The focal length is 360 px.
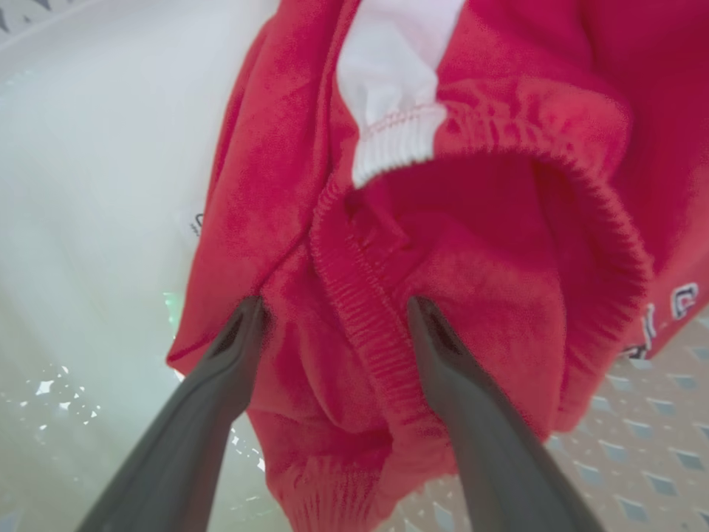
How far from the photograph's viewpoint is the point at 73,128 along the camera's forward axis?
0.110 metres

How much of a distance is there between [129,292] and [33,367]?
0.042 m

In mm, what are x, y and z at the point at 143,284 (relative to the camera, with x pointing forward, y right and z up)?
(129, -76, -7)

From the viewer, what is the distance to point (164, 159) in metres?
0.122

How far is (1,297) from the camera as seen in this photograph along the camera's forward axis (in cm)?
11.5

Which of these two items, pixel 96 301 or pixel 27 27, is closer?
pixel 27 27

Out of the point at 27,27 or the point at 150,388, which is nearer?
the point at 27,27

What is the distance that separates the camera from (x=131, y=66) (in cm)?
11.2

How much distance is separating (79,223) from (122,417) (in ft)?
0.243

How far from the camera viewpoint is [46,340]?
0.122 meters

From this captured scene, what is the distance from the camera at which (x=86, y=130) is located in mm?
112

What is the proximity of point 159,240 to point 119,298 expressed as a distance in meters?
0.026

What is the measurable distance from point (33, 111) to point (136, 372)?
95mm

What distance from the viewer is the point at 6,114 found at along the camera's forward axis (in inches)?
4.07

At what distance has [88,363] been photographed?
0.128m

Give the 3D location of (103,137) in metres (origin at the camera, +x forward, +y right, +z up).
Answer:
(0.114, -0.082, 0.042)

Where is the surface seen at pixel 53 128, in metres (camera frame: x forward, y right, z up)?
(0.109, -0.096, 0.044)

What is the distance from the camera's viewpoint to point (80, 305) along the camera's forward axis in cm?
12.4

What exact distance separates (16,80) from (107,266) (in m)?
0.064

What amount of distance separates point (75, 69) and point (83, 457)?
137 mm
